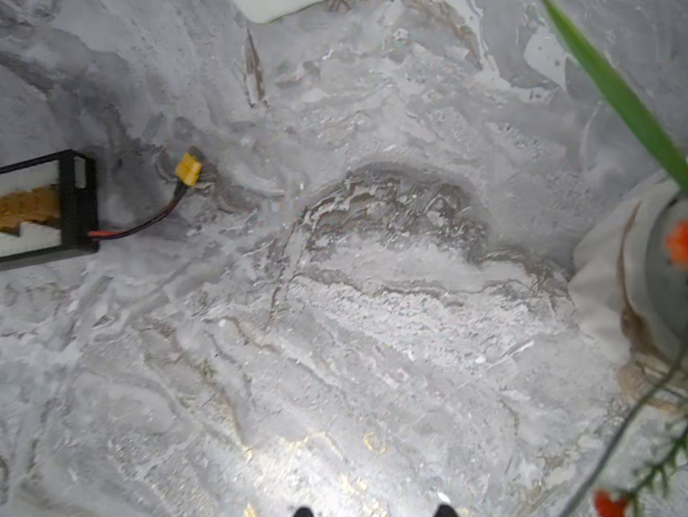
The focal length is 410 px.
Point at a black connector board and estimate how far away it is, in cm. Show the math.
Pixel: (14, 216)
Edges: (1, 168), (20, 266)
Size in pixels = √((20 − 1)² + (266 − 168)²) = 100 px
True size ≈ 7.0 cm
Depth = focal length × true size ÷ size in pixels = 410 × 7.0 ÷ 100 = 28.7 cm
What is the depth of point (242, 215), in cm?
27.3
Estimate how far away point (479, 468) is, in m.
0.231
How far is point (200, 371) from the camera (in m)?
0.271
